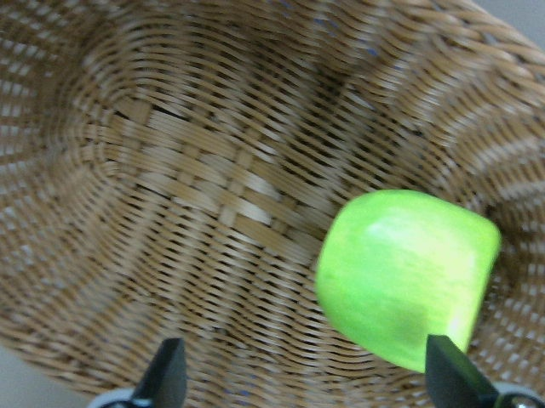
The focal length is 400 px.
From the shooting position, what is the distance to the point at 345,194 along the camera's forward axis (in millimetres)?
229

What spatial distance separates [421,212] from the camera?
18.0 cm

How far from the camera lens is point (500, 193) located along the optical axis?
0.705ft

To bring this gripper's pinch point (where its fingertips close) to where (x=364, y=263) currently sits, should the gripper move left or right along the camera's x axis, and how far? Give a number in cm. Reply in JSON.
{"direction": "right", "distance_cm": 2.9}

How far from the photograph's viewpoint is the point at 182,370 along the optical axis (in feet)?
0.467

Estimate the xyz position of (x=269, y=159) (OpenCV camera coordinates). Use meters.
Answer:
(-0.003, -0.026, 0.230)

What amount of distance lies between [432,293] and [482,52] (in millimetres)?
104

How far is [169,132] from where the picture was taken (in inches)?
9.01

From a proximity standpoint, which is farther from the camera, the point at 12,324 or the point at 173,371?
the point at 12,324

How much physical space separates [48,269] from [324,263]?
0.509 ft

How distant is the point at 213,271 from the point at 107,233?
0.068 meters

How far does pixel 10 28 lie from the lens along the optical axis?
7.47 inches

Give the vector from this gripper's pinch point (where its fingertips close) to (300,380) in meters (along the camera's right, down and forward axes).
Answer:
(0.005, 0.054, 0.090)

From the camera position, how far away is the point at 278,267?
24.2 cm

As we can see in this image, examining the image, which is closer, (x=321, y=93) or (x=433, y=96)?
(x=433, y=96)

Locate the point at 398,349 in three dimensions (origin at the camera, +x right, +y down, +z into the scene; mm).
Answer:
(57, 68, 184)

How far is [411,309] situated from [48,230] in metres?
0.203

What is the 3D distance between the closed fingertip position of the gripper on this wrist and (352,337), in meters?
0.045

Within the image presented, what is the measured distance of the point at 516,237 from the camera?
0.713ft

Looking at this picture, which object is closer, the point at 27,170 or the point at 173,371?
the point at 173,371

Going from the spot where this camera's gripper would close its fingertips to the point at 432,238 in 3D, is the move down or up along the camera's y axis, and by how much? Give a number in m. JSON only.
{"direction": "up", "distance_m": 0.042}

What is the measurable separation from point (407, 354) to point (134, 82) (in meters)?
0.201

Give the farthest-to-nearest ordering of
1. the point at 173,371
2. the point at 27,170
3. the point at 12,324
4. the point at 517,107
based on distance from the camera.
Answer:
1. the point at 27,170
2. the point at 12,324
3. the point at 517,107
4. the point at 173,371

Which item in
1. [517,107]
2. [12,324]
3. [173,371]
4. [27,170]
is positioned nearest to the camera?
[173,371]

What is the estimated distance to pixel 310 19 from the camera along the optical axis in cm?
19.4

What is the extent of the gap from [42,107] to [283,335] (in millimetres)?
199

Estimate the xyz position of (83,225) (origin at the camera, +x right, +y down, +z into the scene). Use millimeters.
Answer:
(-116, 13, 241)
